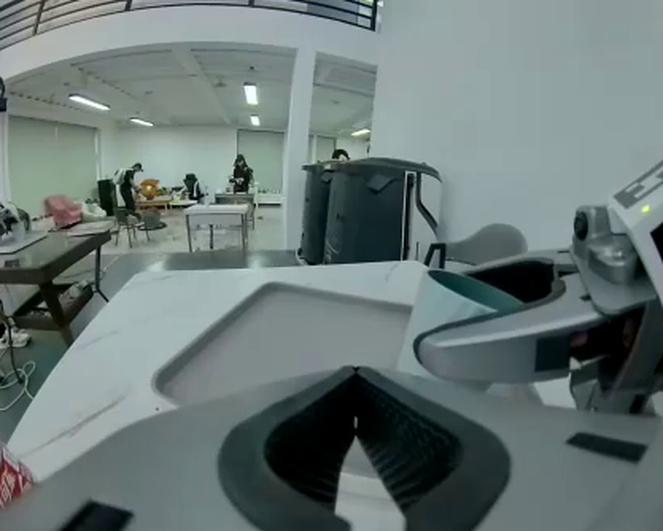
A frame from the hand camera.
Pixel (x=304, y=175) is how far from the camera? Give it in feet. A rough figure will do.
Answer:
approximately 9 feet
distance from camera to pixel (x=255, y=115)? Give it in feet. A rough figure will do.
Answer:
approximately 15 feet
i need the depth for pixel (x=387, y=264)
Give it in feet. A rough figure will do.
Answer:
approximately 2 feet
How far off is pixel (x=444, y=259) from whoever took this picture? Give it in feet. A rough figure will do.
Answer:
approximately 4 feet
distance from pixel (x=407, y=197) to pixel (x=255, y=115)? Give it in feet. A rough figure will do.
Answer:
approximately 16 feet
